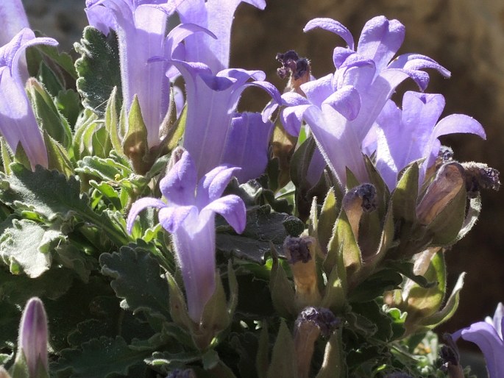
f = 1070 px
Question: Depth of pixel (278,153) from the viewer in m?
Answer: 0.210 m.

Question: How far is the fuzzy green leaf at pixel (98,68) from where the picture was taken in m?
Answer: 0.209 m.

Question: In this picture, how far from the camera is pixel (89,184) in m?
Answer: 0.198 m.

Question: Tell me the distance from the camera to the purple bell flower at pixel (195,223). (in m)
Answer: 0.169 m.

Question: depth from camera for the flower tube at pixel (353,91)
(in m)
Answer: 0.174 m.

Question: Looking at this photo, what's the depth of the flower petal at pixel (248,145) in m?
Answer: 0.194 m.

